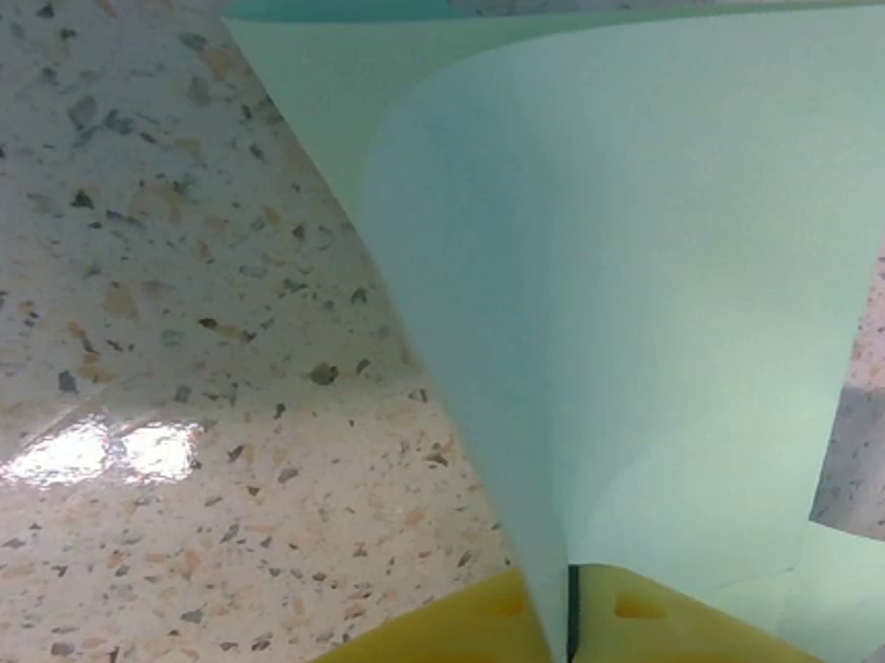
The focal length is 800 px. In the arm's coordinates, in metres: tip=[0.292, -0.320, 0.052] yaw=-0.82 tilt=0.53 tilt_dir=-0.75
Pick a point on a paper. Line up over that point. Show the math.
Paper: at (649, 421)
Going straight down, the gripper lands at: (442, 436)
Error right in the picture ≈ 0.037 m
Error up in the picture ≈ -0.007 m
Picture right, in the arm's axes = (cos(yaw), sin(yaw)) = (cos(-0.82), sin(-0.82)) = (0.682, -0.731)
Picture up, in the arm's axes = (-sin(yaw), cos(yaw)) = (0.731, 0.682)
Move = error right × picture right + error up × picture up = 0.037 × (0.682, -0.731) + (-0.007) × (0.731, 0.682) = (0.020, -0.032) m
Target = tip + move = (0.292, -0.320) + (0.020, -0.032) = (0.312, -0.352) m
Length of the move = √(0.020² + (-0.032)²) = 0.038 m
Lined up already (within 0.02 m)? 0.038 ≥ 0.02, so no
